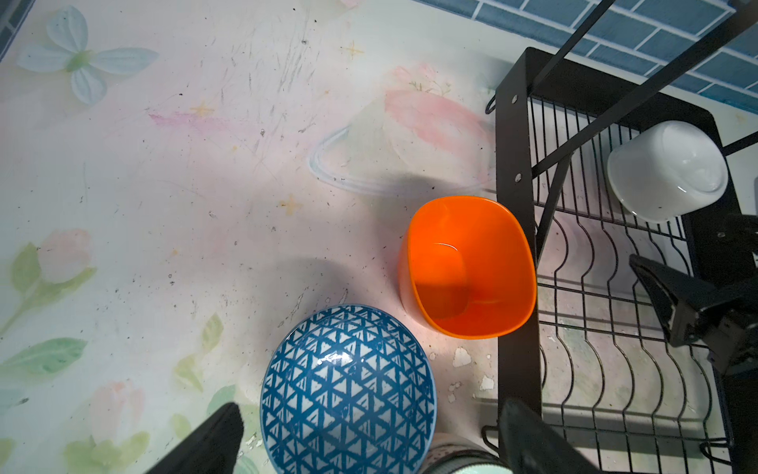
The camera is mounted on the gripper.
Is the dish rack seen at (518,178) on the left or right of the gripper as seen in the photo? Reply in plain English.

Compared with the jaws, the dish rack seen at (518,178) is off to the right.

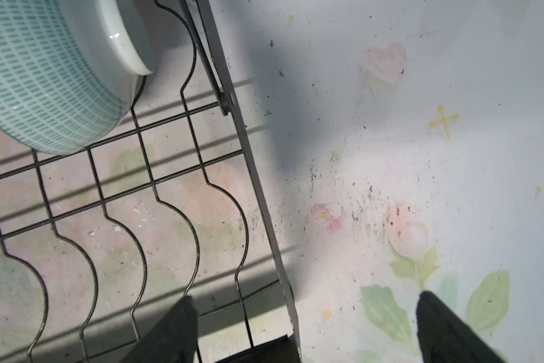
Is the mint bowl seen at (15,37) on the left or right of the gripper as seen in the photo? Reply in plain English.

Compared with the jaws, the mint bowl seen at (15,37) is off to the left.

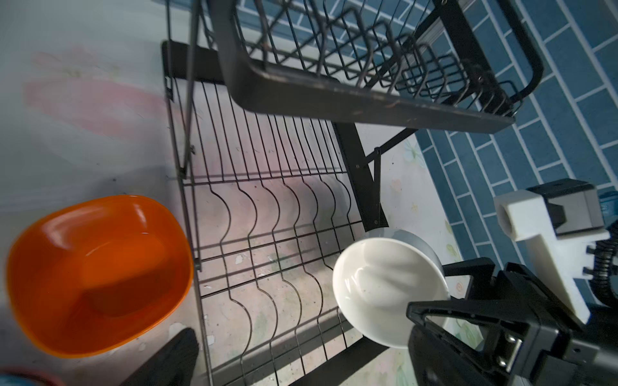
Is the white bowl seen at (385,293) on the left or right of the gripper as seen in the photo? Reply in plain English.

Compared with the jaws, the white bowl seen at (385,293) is off to the right.

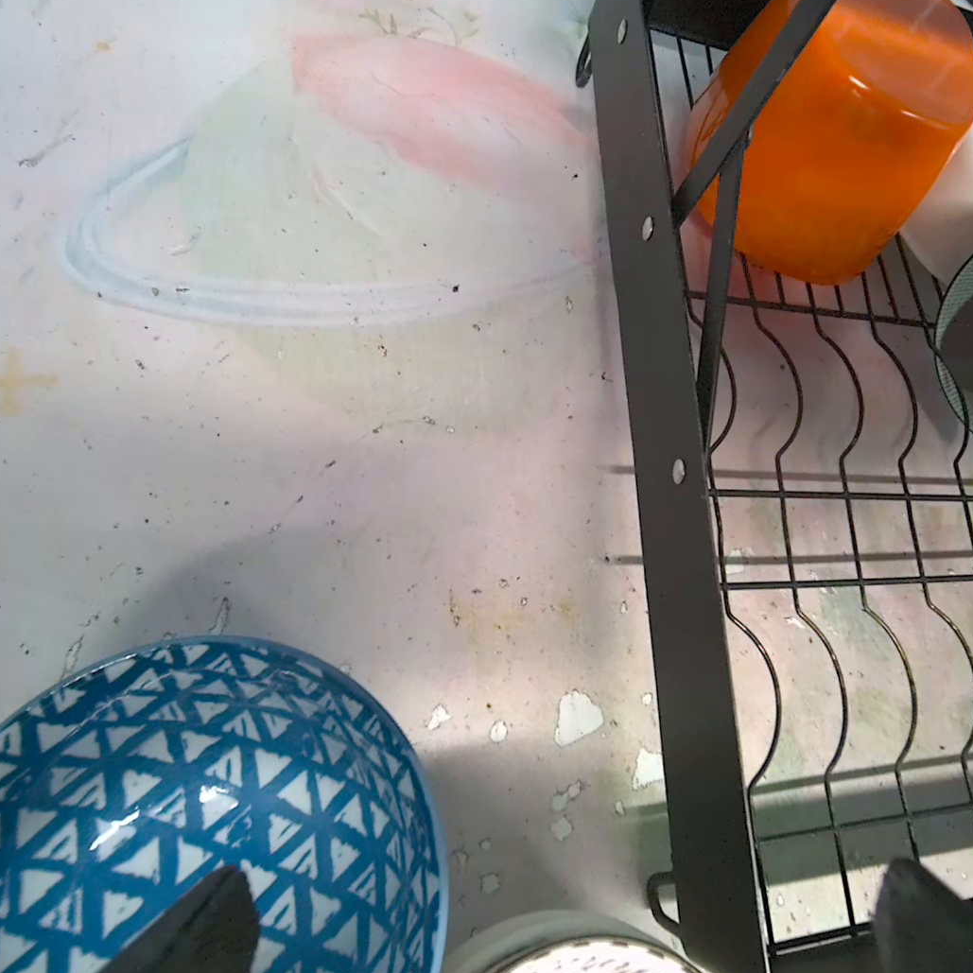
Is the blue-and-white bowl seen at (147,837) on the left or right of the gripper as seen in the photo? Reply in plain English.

Compared with the jaws, the blue-and-white bowl seen at (147,837) is off to the left.

